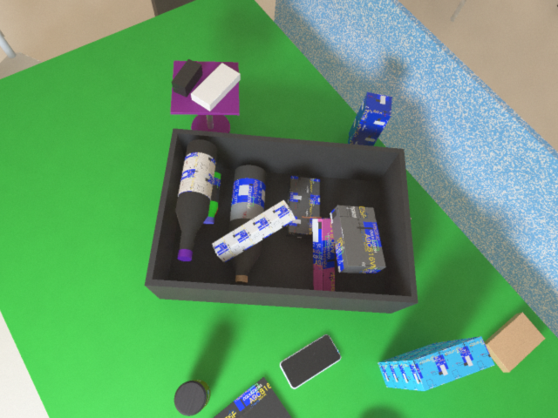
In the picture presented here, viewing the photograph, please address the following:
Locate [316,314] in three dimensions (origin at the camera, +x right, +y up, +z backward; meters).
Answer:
(0.098, -0.274, -1.004)

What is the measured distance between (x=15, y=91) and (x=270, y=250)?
3.015ft

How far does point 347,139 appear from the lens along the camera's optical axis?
122.1cm

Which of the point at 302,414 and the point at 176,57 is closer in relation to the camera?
the point at 302,414

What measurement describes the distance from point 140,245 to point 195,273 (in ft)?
0.549

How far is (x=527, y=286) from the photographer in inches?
51.43

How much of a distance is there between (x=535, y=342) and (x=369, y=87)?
967 mm

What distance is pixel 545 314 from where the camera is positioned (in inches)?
51.31

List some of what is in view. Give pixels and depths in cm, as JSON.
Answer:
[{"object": "bottle", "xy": [194, 192], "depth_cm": 89.0}, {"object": "box", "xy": [513, 342], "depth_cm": 99.6}, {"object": "phone", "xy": [309, 360], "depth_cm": 95.2}]

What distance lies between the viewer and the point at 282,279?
1028mm

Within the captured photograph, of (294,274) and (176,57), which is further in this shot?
(176,57)

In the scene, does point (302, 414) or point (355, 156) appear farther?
point (355, 156)

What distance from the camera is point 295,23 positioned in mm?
1627

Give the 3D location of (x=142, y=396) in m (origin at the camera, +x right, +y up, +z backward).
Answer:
(-0.315, -0.434, -0.897)

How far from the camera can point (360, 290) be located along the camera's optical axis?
103.6cm

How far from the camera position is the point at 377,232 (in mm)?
955

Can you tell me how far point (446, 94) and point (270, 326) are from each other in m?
0.847

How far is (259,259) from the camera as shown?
1044mm
